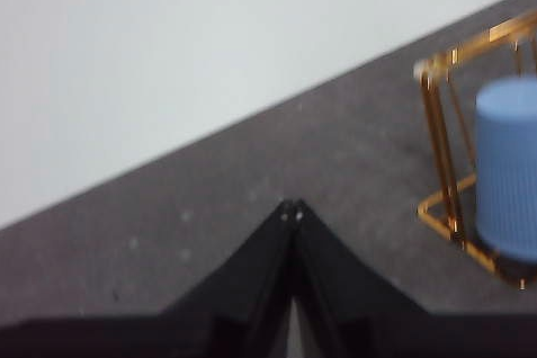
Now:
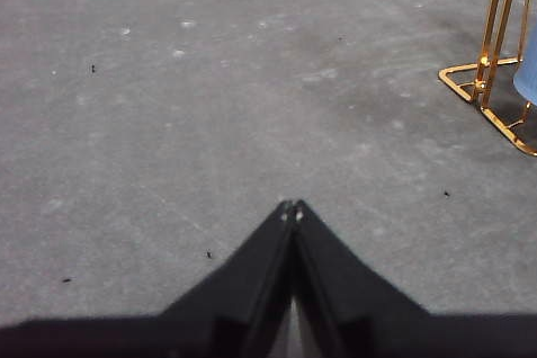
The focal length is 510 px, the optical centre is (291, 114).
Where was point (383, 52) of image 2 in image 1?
[364, 199]
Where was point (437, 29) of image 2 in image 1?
[404, 158]
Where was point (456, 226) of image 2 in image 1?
out of view
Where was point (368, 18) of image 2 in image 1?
[342, 162]
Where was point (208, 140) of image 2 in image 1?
hidden
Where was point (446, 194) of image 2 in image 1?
hidden
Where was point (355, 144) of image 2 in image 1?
hidden
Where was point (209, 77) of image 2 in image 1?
hidden
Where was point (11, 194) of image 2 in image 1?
out of view
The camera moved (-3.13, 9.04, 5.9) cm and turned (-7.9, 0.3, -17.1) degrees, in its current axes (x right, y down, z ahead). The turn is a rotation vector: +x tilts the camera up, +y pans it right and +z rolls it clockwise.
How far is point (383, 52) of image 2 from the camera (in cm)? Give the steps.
Same point in image 1: (364, 199)
Lens distortion: small
With the camera's turn undone = (364, 199) rotated by (7.9, -0.3, 17.1) degrees = (343, 146)
Parallax in y = 146 − 52 = 94 px
Pixels from centre = 146 − 114 = 32 px
Depth = (focal length × move down − pixels from centre × move ahead) / parallax = (510 × 9.04 − 32 × 5.9) / 94 = (4610.4 − 188.8) / 94 = 4421.6 / 94 = 47.0 cm
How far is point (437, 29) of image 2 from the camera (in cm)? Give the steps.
Same point in image 1: (404, 158)
Lens distortion: small
With the camera's turn undone = (404, 158) rotated by (7.9, -0.3, 17.1) degrees = (393, 119)
Parallax in y = 119 − 29 = 90 px
Pixels from centre = 119 − 114 = 5 px
Depth = (focal length × move down − pixels from centre × move ahead) / parallax = (510 × 9.04 − 5 × 5.9) / 90 = (4610.4 − 29.5) / 90 = 4580.9 / 90 = 50.9 cm
